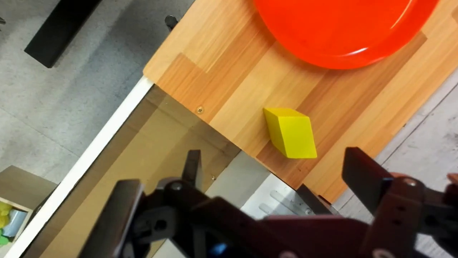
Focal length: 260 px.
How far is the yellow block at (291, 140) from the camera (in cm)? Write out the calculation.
Real size ≈ 4.9 cm
Endpoints: (285, 108), (295, 158)
Apparent size = √((295 − 285)² + (158 − 108)²) = 51 px
Distance from the camera = focal length × real size / apparent size = 260 × 4.9 / 51 = 25.0 cm
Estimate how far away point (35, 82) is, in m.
0.750
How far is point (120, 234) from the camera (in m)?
0.079
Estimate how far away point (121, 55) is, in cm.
76.8
